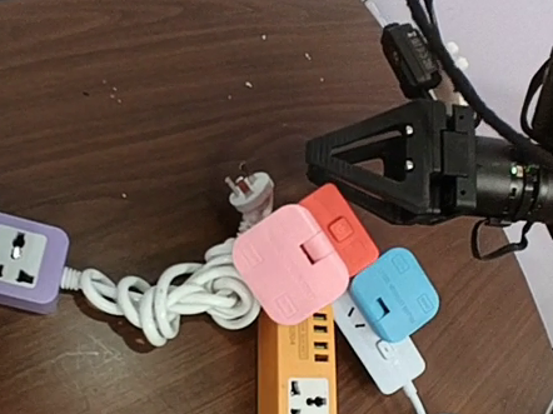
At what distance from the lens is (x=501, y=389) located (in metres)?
0.432

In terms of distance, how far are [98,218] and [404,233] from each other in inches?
12.17

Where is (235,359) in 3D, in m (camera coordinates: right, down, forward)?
(-0.029, 0.109, 0.286)

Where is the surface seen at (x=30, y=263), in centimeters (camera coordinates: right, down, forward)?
(-14.1, 3.0, 21.2)

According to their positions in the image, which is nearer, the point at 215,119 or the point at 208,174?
the point at 208,174

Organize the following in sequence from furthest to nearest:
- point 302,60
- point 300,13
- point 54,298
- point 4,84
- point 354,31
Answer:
point 354,31 > point 300,13 > point 302,60 > point 4,84 > point 54,298

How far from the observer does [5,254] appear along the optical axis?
20.6 centimetres

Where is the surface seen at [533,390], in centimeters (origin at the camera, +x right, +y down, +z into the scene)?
(36.3, 24.3, 47.2)

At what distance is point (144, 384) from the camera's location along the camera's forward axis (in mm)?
246

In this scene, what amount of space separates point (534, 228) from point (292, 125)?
0.435 m

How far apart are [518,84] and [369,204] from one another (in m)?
0.427

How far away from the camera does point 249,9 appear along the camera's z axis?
18.42 inches

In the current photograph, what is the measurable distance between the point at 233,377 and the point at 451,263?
0.999ft

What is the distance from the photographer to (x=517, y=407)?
0.440 meters

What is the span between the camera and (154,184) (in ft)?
1.023

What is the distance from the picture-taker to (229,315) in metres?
0.261

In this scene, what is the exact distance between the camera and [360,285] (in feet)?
1.010

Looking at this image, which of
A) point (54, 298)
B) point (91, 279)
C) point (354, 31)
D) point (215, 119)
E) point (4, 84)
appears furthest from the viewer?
point (354, 31)

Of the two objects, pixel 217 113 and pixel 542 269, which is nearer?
pixel 217 113

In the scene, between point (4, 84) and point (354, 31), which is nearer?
point (4, 84)

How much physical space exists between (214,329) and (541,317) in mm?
531

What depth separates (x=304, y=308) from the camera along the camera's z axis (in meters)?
0.243
